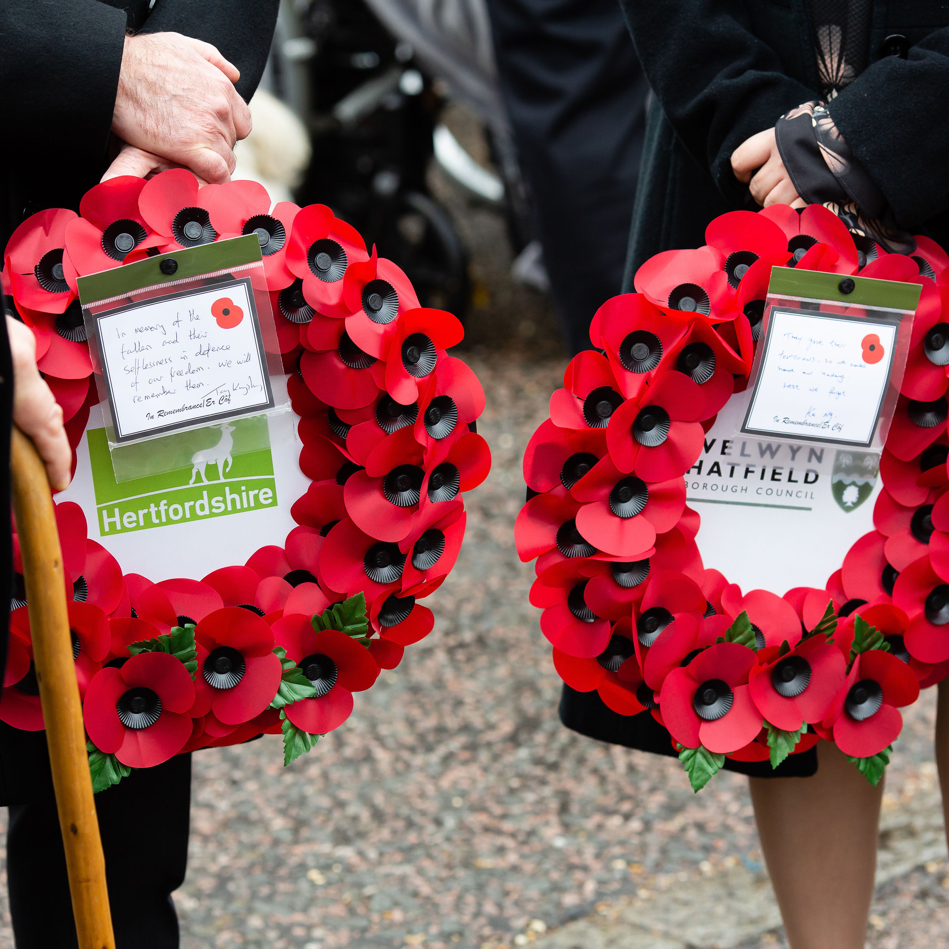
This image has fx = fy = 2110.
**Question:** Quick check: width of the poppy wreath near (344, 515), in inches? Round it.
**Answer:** 16 in

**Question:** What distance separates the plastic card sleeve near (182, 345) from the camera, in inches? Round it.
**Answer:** 59 in

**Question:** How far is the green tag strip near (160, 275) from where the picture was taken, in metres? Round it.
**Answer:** 1.49 m

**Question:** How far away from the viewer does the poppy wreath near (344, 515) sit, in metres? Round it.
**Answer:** 1.56 m

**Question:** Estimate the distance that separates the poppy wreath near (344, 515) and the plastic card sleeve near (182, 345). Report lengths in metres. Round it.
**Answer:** 0.18 m

